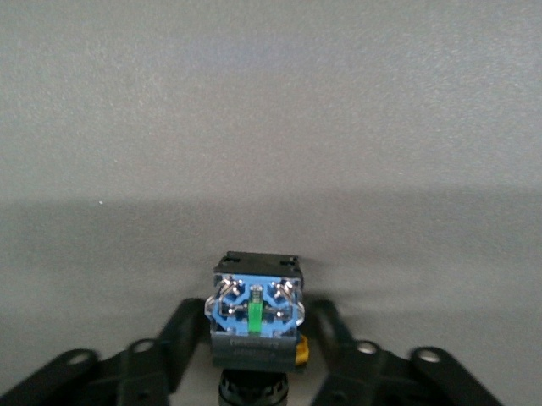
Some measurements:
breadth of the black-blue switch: 38 millimeters
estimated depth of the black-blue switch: 122 millimeters
